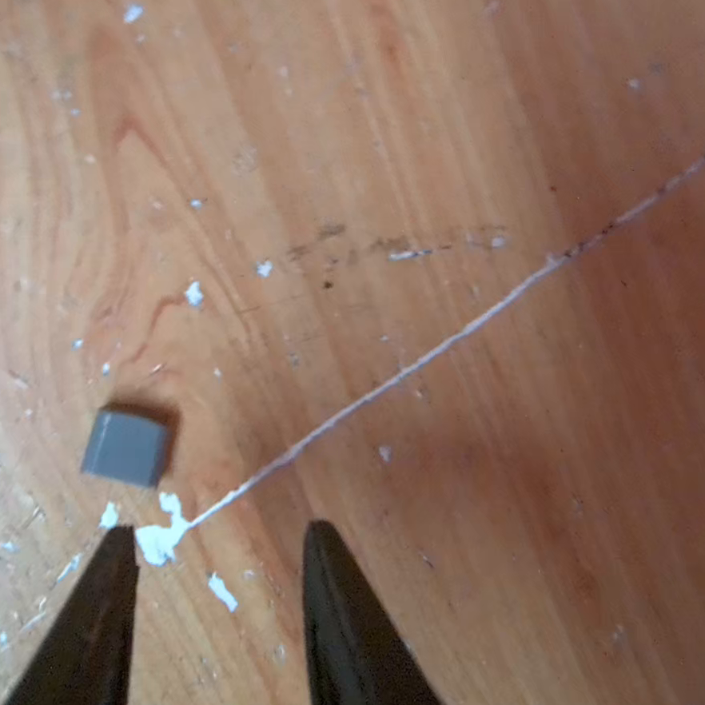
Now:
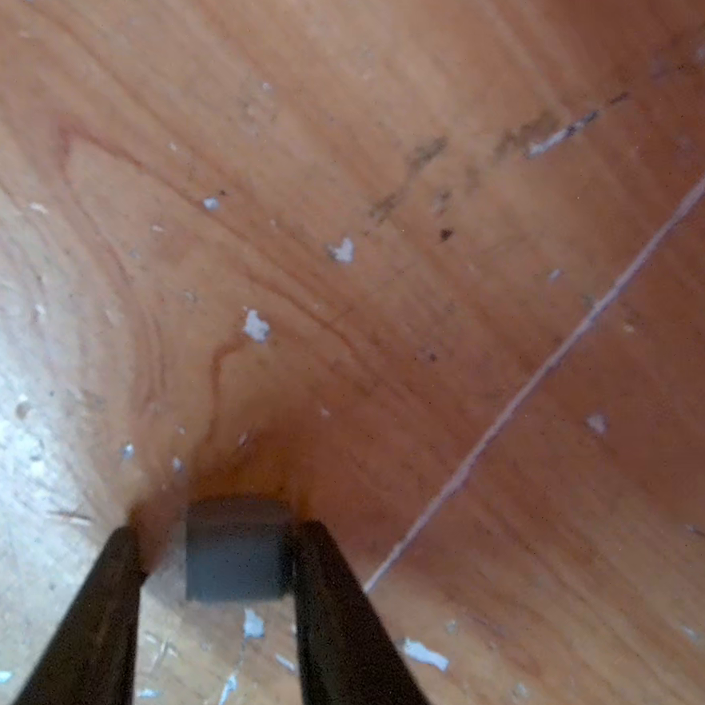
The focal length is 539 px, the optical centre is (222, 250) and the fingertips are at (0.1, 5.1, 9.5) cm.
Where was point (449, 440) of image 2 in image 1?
[289, 426]
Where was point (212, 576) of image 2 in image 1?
[100, 464]
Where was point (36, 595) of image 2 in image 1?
out of view
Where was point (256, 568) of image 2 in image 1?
[134, 469]
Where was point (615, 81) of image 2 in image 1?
[446, 236]
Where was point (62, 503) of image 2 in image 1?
[14, 365]
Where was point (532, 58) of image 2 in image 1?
[405, 203]
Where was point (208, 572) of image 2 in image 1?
[99, 460]
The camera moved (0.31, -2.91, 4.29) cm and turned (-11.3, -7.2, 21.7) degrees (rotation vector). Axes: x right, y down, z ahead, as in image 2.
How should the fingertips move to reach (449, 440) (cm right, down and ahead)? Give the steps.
Match in image 1: (289, 426)
Lens distortion: small
With the camera's turn undone = (289, 426) rotated by (11.3, 7.2, -21.7) degrees = (395, 271)
Disparity in y = 271 − 440 = -169 px
Pixels from centre = 271 − 250 = 21 px
Depth = (focal length × move down − pixels from centre × move ahead) / disparity = (539 × (-2.91) − 21 × 4.29) / (-169) = (-1568.49 − 90.09) / (-169) = -1658.58 / (-169) = 9.8 cm
Right of the camera ≈ 4.2 cm
Down from the camera ≈ 3.2 cm
Offset = (right, down, depth) − fingertips = (4.2, 3.2, 9.8) − (0.1, 5.1, 9.5) = (4.1, -1.9, 0.3) cm
Between the fingers? maybe
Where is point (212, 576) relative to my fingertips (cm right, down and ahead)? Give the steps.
Match in image 1: (100, 464)
Lens distortion: small
With the camera's turn undone = (100, 464) rotated by (11.3, 7.2, -21.7) degrees = (235, 364)
Disparity in y = 364 − 576 = -212 px
Pixels from centre = 364 − 250 = 114 px
Depth = (focal length × move down − pixels from centre × move ahead) / disparity = (539 × (-2.91) − 114 × 4.29) / (-212) = (-1568.49 − 489.06) / (-212) = -2057.55 / (-212) = 9.7 cm
Right of the camera ≈ -0.2 cm
Down from the camera ≈ 5.5 cm
Offset = (right, down, depth) − fingertips = (-0.2, 5.5, 9.7) − (0.1, 5.1, 9.5) = (-0.3, 0.4, 0.2) cm
Between the fingers? yes
